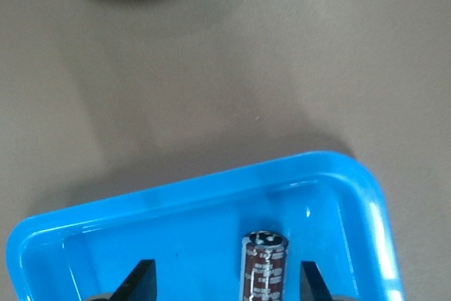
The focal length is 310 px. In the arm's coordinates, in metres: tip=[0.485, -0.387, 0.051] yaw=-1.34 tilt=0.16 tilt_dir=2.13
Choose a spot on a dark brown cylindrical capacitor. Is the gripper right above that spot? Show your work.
Dark brown cylindrical capacitor: pixel (264, 247)
Spot straight below the gripper: (238, 256)
Gap right in the picture: about 0.016 m
Gap up in the picture: about 0.008 m
Picture right, in the arm's axes = (cos(yaw), sin(yaw)) = (cos(-1.34), sin(-1.34)) = (0.229, -0.973)
Picture up, in the arm's axes = (-sin(yaw), cos(yaw)) = (0.973, 0.229)
Move = gap right * picture right + gap up * picture up = 0.016 * (0.229, -0.973) + 0.008 * (0.973, 0.229) = (0.011, -0.014) m
New position = tip + move = (0.485, -0.387) + (0.011, -0.014) = (0.496, -0.401) m
Distance to move = sqrt(0.011^2 + (-0.014)^2) = 0.018 m
Lined up (within 0.02 m)? 0.018 < 0.02, so yes
